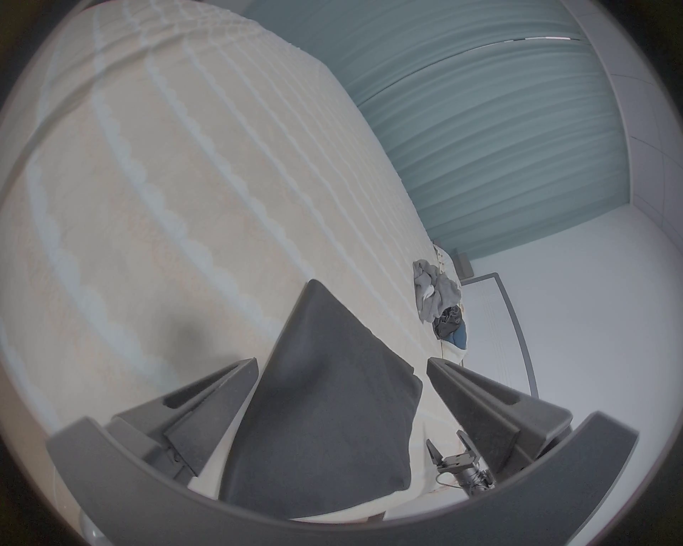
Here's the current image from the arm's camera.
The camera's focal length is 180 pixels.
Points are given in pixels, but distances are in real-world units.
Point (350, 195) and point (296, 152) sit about 5.6 inches from each other.
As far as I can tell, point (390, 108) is 40.1 inches from the camera.
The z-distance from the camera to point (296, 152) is 9.7 inches.
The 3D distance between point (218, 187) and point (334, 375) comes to 8.3 inches.
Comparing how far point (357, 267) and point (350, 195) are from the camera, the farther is point (350, 195).
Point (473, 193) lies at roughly 47.6 inches from the camera.
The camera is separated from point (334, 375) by 6.8 inches.
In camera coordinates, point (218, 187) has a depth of 5.4 inches.
